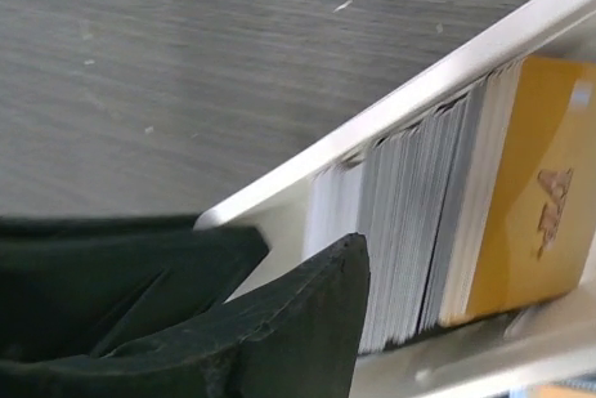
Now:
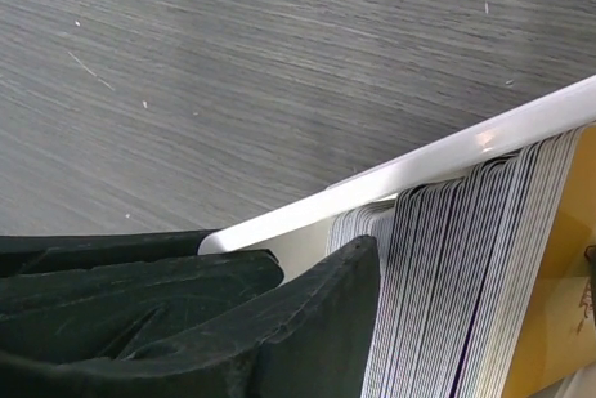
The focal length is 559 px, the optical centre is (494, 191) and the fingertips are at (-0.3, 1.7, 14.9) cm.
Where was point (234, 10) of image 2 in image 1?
[229, 43]
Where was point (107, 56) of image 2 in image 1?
[115, 89]
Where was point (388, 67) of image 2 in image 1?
[360, 83]
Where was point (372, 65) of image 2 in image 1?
[347, 81]
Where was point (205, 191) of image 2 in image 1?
[202, 204]
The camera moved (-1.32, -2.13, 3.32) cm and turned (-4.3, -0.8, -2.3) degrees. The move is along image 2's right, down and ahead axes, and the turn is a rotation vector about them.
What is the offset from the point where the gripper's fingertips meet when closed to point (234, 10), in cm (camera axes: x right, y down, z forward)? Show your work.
Same point in image 1: (229, 43)
Lens distortion: small
Corrected for the turn = (229, 43) rotated by (4.3, 0.8, 2.3) degrees = (239, -12)
Shift in y = -12 - 10 = -22 px
Pixels from centre = -12 - 191 = -203 px
Depth = (focal length * move down - pixels from centre * move ahead) / shift = (559 * (-2.13) - (-203) * 3.32) / (-22) = (-1190.67 - (-673.96)) / (-22) = -516.71 / (-22) = 23.5 cm
Right of the camera: about -11.1 cm
Down from the camera: about -7.7 cm
From the fingertips = (right, down, depth) - fingertips = (-11.1, -7.7, 23.5) - (-0.3, 1.7, 14.9) = (-10.8, -9.4, 8.6) cm
Between the fingers? no
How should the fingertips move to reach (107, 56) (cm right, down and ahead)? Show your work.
Same point in image 1: (115, 89)
Lens distortion: small
Corrected for the turn = (115, 89) rotated by (4.3, 0.8, 2.3) degrees = (125, 31)
Shift in y = 31 - 56 = -25 px
Pixels from centre = 31 - 191 = -160 px
Depth = (focal length * move down - pixels from centre * move ahead) / shift = (559 * (-2.13) - (-160) * 3.32) / (-25) = (-1190.67 - (-531.2)) / (-25) = -659.47 / (-25) = 26.4 cm
Right of the camera: about -18.6 cm
Down from the camera: about -6.5 cm
From the fingertips = (right, down, depth) - fingertips = (-18.6, -6.5, 26.4) - (-0.3, 1.7, 14.9) = (-18.3, -8.2, 11.5) cm
Between the fingers? no
